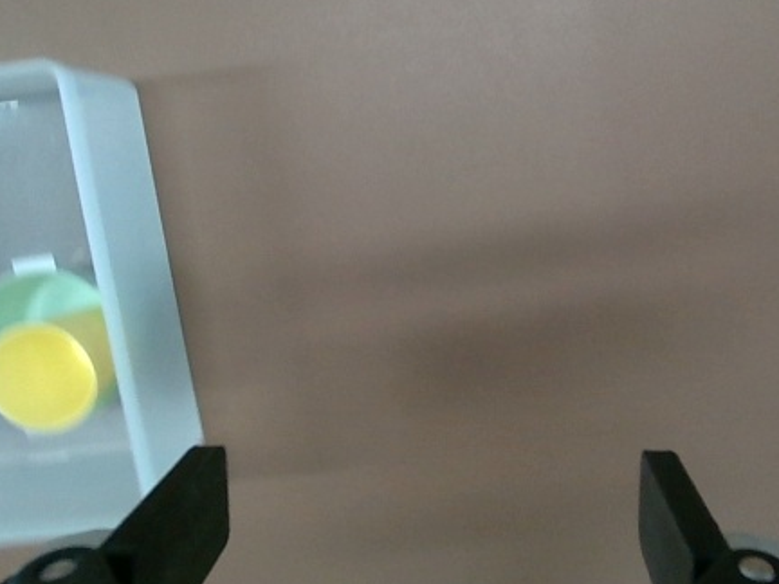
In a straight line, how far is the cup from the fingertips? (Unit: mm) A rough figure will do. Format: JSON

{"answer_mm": 441}

